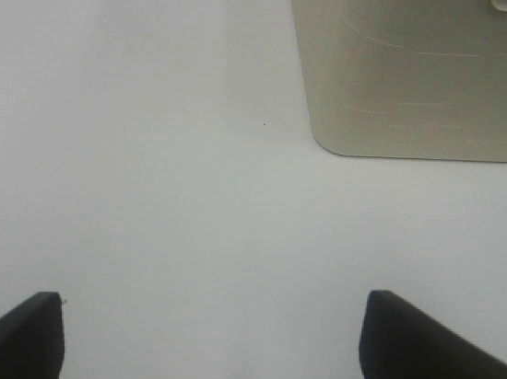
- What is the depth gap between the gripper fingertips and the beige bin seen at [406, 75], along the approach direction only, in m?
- Looks like 0.216 m.
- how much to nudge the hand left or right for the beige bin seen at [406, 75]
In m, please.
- Roughly 0.133 m right for the beige bin seen at [406, 75].
